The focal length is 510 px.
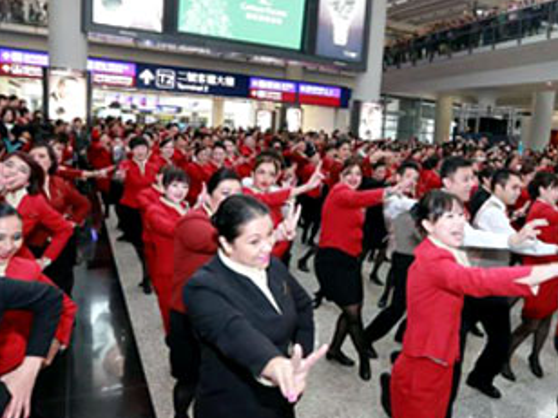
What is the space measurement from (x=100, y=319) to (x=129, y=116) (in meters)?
16.8

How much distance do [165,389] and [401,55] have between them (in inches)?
854

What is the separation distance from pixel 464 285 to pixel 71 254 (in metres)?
3.13

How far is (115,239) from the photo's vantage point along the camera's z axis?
26.7 ft

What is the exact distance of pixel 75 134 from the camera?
10648 mm

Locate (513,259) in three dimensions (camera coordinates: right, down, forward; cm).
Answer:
(237, 51, 487)

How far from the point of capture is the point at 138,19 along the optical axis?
13.0m

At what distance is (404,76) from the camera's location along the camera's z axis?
23.8 m

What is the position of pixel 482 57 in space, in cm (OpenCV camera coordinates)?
(737, -550, 1763)

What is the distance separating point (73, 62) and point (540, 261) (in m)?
11.7

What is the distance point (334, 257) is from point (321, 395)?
3.30 ft

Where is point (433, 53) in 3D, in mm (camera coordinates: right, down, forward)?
(6407, -6417, 20387)

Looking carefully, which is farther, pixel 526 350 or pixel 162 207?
pixel 526 350

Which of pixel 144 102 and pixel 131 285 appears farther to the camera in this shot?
pixel 144 102

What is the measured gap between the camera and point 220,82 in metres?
18.8

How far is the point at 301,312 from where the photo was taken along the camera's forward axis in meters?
1.89

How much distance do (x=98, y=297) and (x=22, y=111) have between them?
511 centimetres

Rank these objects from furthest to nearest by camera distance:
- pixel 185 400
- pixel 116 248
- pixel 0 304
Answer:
pixel 116 248, pixel 185 400, pixel 0 304

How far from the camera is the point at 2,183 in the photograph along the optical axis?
3.08 m

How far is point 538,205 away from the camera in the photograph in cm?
379

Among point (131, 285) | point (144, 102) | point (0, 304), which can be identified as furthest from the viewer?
point (144, 102)

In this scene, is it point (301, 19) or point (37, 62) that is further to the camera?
point (37, 62)

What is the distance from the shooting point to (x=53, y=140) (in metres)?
4.81
